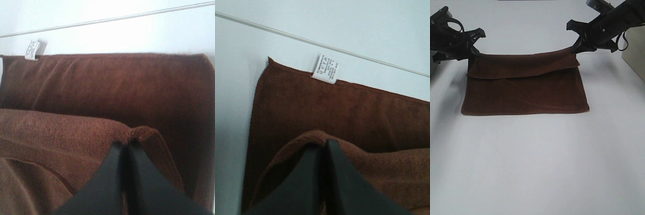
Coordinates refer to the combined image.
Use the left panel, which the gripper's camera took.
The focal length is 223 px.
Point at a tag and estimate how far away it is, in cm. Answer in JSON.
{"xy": [32, 49], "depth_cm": 32.7}
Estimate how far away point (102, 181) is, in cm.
7.9
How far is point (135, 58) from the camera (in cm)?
24.2
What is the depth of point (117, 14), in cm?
26.8
